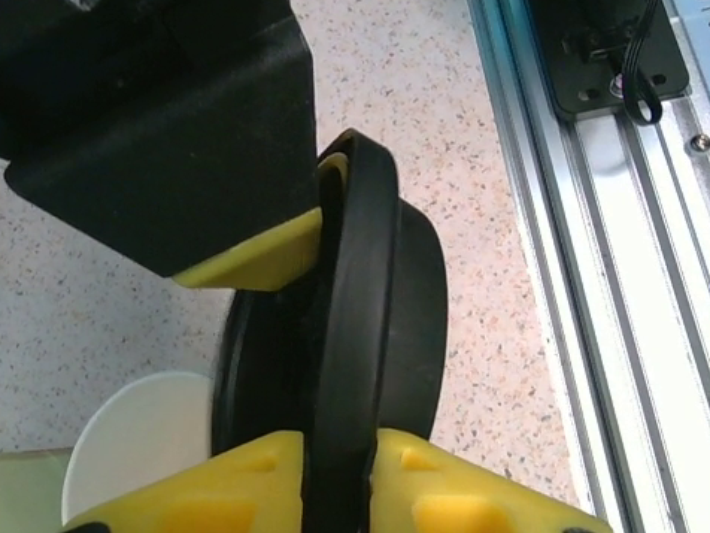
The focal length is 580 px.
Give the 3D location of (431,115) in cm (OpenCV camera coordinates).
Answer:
(4.6, -9.1, 35.0)

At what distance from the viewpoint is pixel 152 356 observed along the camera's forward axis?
34.5cm

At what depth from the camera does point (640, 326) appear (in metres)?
0.299

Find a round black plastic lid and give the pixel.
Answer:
[394,297]

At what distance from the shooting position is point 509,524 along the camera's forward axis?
0.216ft

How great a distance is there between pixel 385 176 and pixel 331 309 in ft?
0.086

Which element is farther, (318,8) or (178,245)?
(318,8)

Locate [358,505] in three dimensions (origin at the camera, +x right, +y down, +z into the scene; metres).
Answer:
(0.000, 0.035, 0.085)

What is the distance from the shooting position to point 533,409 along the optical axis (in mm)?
298

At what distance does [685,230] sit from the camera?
0.307 meters

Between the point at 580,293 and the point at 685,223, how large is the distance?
0.213ft

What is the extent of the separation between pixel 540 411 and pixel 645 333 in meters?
0.065

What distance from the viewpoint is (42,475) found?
28.3 centimetres

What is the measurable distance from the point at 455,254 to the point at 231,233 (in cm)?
22.6

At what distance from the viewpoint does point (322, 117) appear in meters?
0.365

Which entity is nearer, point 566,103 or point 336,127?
point 566,103

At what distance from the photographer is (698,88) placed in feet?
1.062

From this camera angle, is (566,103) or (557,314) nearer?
(557,314)
